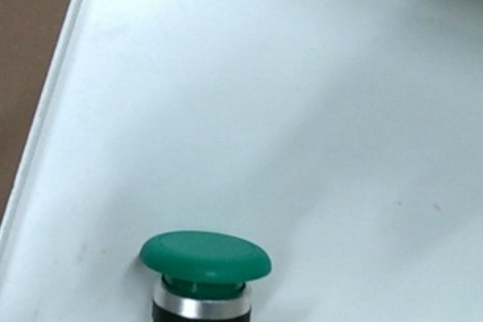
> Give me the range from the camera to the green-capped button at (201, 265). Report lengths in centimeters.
I'd say 18.1 cm.
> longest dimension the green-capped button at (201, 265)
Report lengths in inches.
1.5 in or so.
